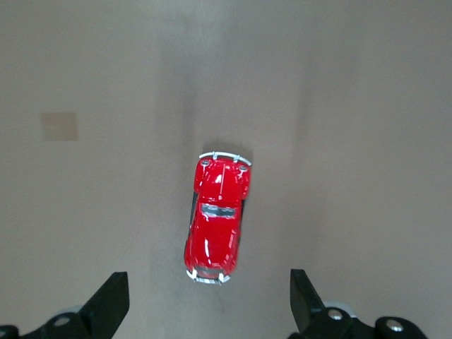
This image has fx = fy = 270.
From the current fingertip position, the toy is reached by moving 0.0 centimetres right, 1.8 centimetres up and 5.3 centimetres forward.
